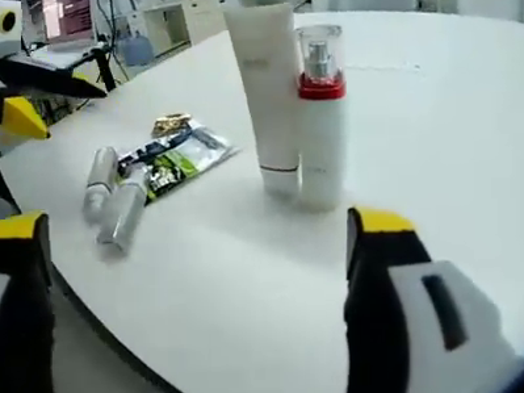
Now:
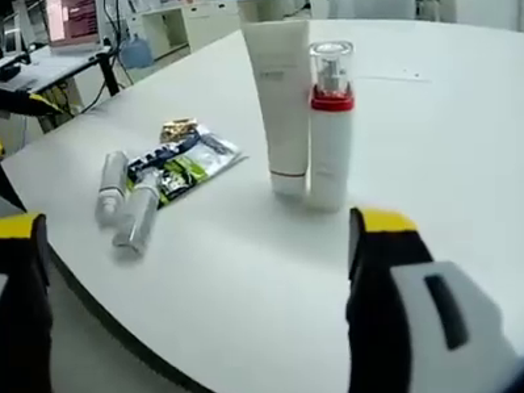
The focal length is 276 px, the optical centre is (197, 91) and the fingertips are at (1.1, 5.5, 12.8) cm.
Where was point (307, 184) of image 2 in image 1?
[299, 180]
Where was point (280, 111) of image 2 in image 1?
[266, 101]
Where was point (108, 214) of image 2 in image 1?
[95, 211]
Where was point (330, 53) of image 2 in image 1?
[316, 37]
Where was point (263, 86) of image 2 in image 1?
[247, 74]
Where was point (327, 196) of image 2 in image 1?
[320, 193]
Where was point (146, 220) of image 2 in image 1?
[131, 217]
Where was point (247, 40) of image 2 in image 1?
[229, 25]
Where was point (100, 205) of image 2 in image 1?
[87, 201]
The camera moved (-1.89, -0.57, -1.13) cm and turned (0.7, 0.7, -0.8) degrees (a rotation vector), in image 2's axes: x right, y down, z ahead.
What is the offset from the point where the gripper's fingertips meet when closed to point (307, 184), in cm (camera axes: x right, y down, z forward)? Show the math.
In image 1: (299, 180)
Lens distortion: too large to triangulate
Estimated depth ≈ 27.8 cm
Right of the camera ≈ 12.3 cm
Down from the camera ≈ 10.4 cm
From the fingertips = (right, down, depth) - fingertips = (12.3, 10.4, 27.8) - (1.1, 5.5, 12.8) = (11.2, 4.9, 15.0) cm
Between the fingers? no
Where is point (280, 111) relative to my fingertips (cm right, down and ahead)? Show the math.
In image 1: (266, 101)
Lens distortion: small
Corrected for the turn = (266, 101) rotated by (-0.7, -0.7, 0.8) degrees = (262, 105)
Parallax in x = 262 - 280 = -18 px
Pixels from centre = 262 - 197 = 65 px
Depth = (focal length × move right - pixels from centre × move ahead) / parallax = (276 × (-1.89) - 65 × (-1.13)) / (-18) = (-521.64 - (-73.45)) / (-18) = -448.19 / (-18) = 24.9 cm
Right of the camera ≈ 7.7 cm
Down from the camera ≈ 1.8 cm
From the fingertips = (right, down, depth) - fingertips = (7.7, 1.8, 24.9) - (1.1, 5.5, 12.8) = (6.6, -3.7, 12.1) cm
Between the fingers? no
